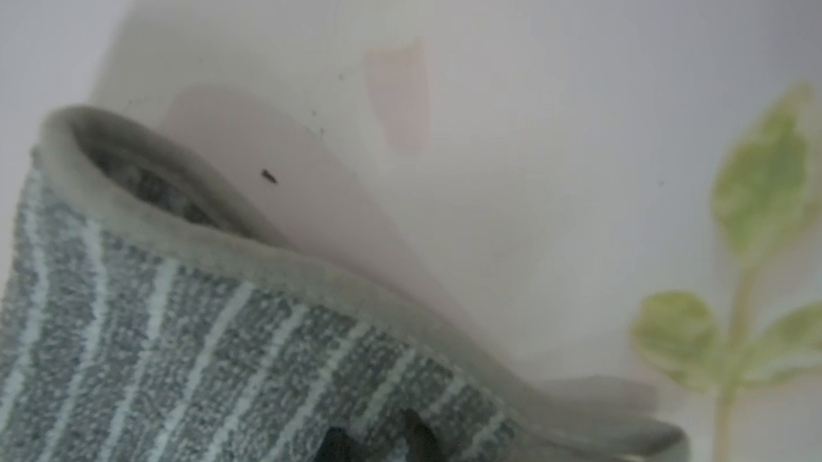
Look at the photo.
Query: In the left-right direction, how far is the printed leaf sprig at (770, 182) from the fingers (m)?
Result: right 0.071
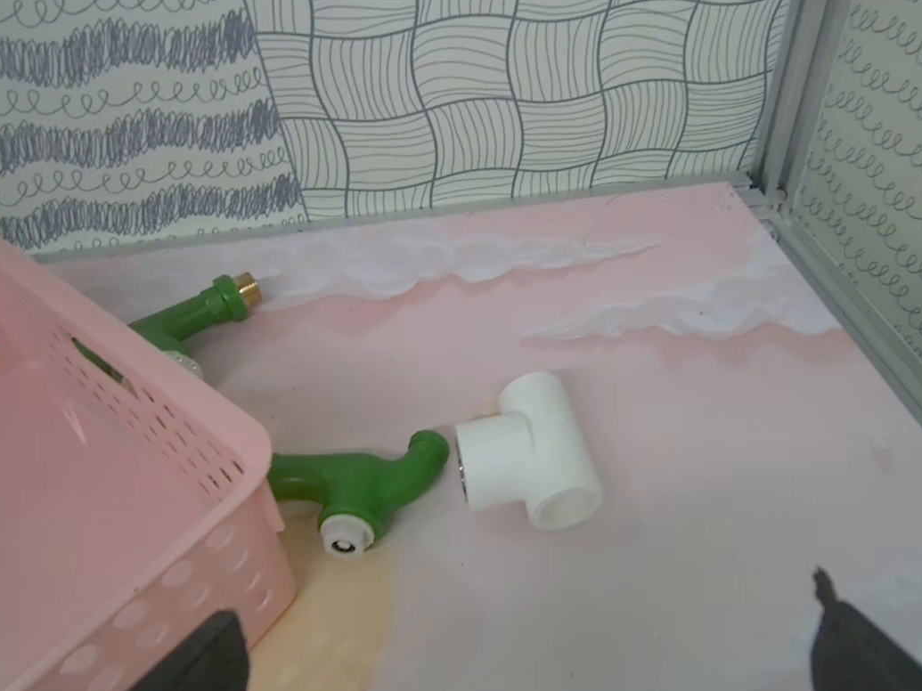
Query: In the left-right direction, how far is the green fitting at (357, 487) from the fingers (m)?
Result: left 0.077
